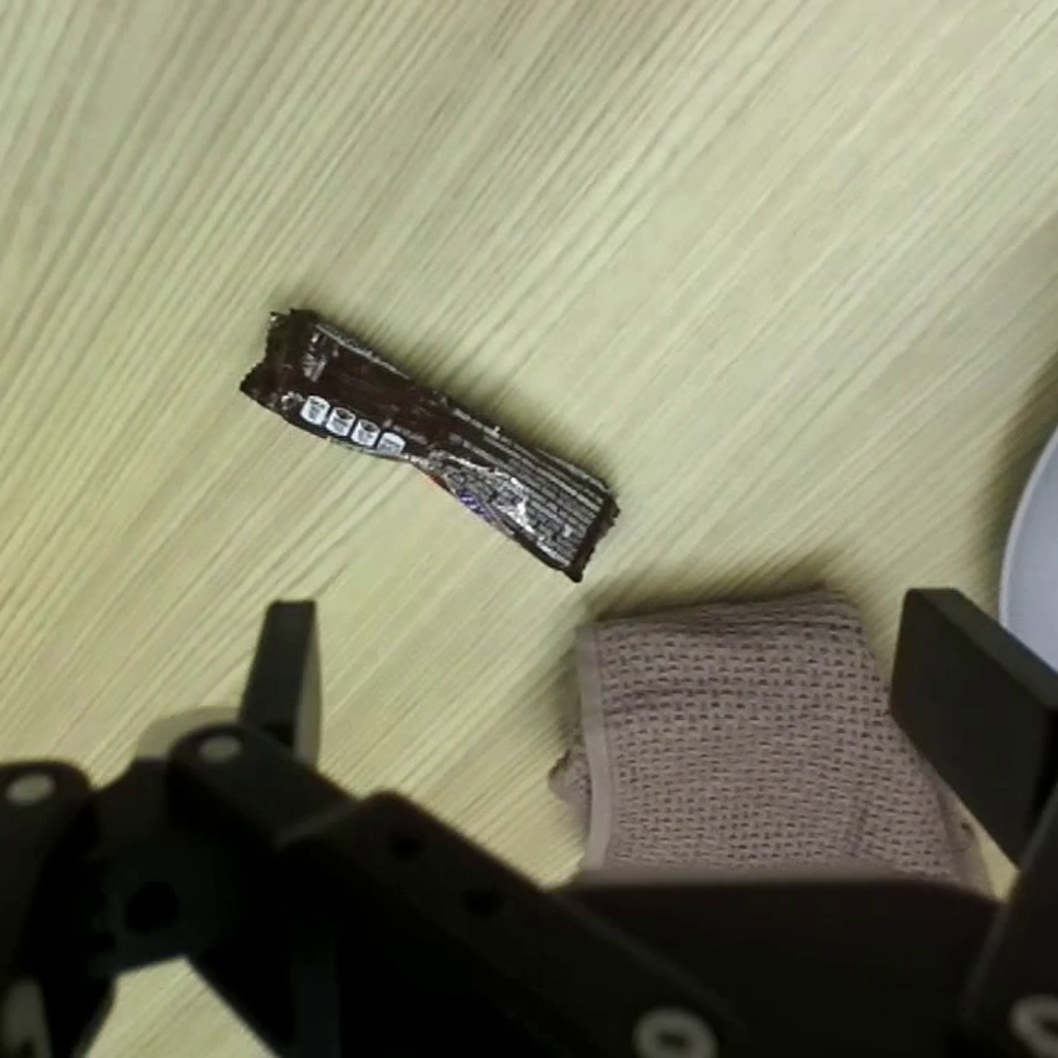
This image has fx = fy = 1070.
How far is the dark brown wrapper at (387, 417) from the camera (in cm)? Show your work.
True size ≈ 12.2 cm
Edge pixels: (267, 347), (597, 540)
Size in the image = √((597 − 267)² + (540 − 347)²) = 382 px
Distance = focal length × true size / size in the image = 1070 × 12.2 / 382 = 34.2 cm
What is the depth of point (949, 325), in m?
0.320
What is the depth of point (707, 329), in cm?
33.1
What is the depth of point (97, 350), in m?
0.363
